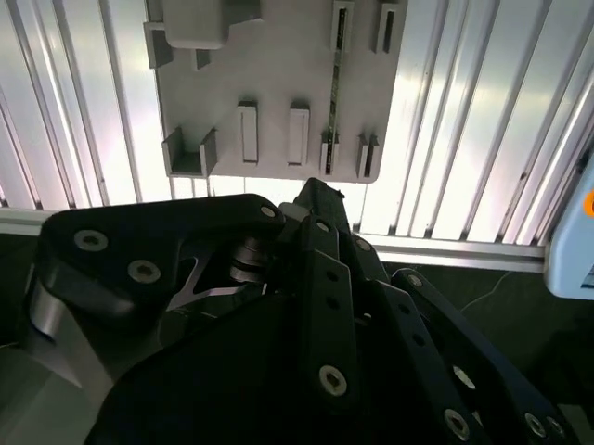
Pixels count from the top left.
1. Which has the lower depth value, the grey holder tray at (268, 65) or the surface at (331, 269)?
The grey holder tray at (268, 65) and the surface at (331, 269) differ in depth, and the closer of them is the surface at (331, 269).
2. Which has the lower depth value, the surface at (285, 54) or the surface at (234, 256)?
The surface at (285, 54) and the surface at (234, 256) differ in depth, and the closer of them is the surface at (234, 256).
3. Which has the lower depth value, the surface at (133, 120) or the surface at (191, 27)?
The surface at (133, 120) and the surface at (191, 27) differ in depth, and the closer of them is the surface at (191, 27).
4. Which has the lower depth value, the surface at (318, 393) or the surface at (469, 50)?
The surface at (318, 393) and the surface at (469, 50) differ in depth, and the closer of them is the surface at (318, 393).
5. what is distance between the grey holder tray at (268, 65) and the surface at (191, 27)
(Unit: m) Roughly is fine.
In the real scene, the grey holder tray at (268, 65) and the surface at (191, 27) are separated by 0.14 metres, point to point.
